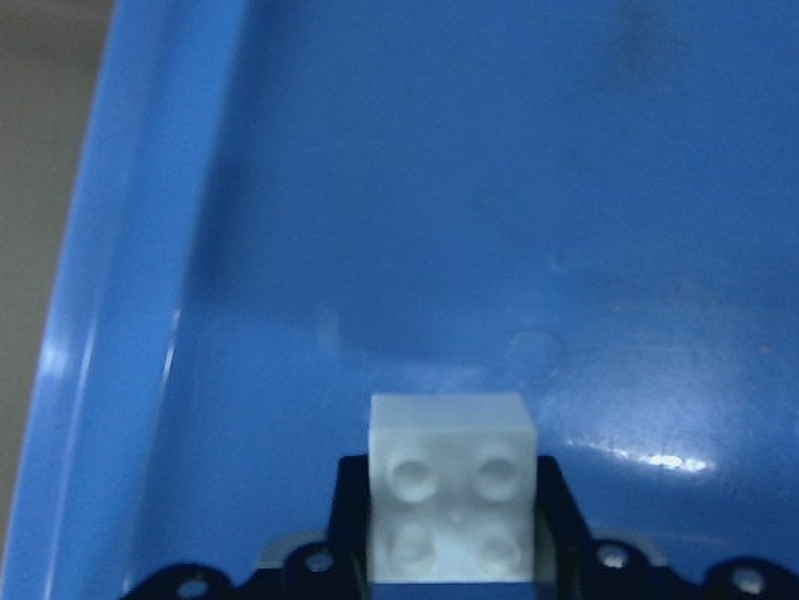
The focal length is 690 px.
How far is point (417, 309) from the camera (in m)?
0.20
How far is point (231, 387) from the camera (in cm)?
20.3
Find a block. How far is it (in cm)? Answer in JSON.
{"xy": [450, 456], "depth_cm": 13.3}
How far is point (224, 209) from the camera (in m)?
0.20
